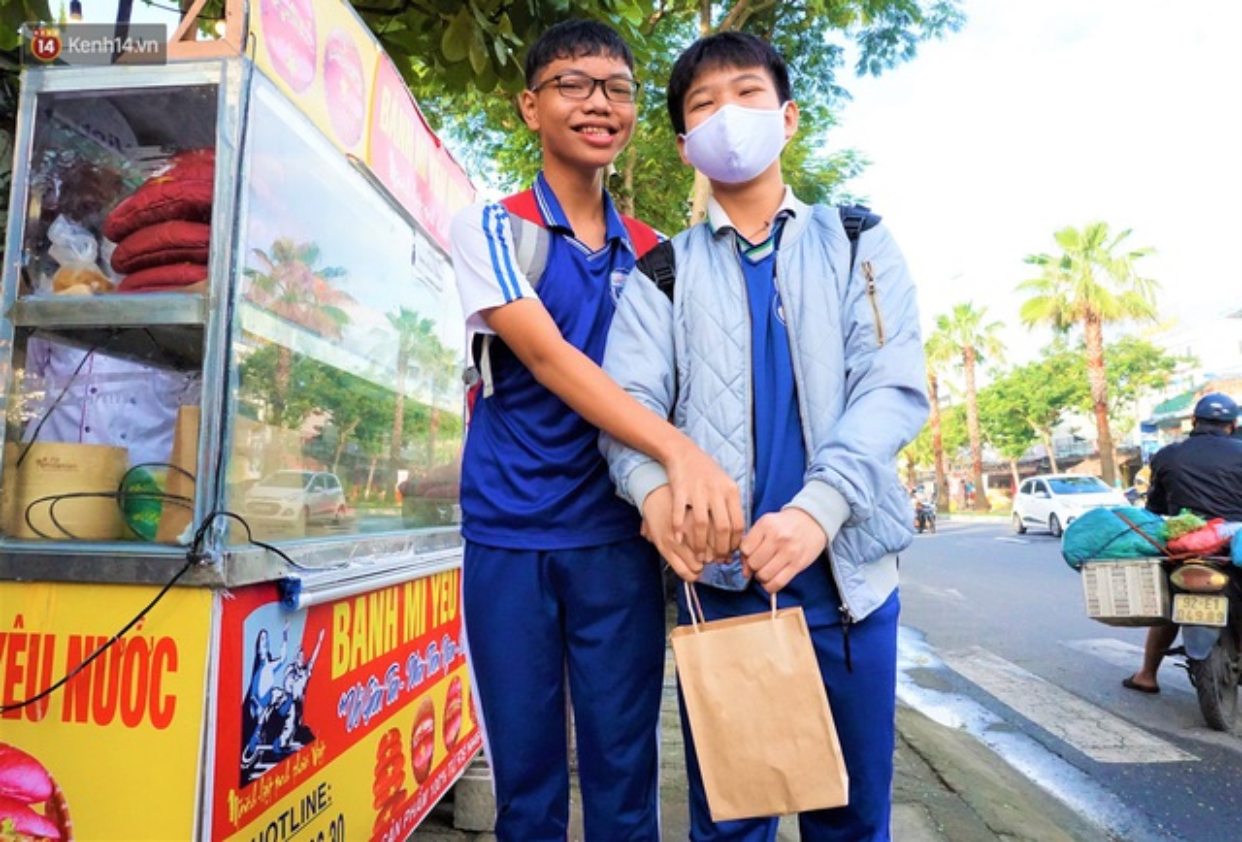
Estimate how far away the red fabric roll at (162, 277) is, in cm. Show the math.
Endpoints: (117, 284), (207, 276)
Actual size ≈ 18.2 cm
Size in pixels = √((207 − 117)² + (284 − 276)²) = 90 px
Focal length ≈ 830 px
Distance from the camera = focal length × actual size ÷ size in pixels = 830 × 18.2 ÷ 90 = 167.8 cm
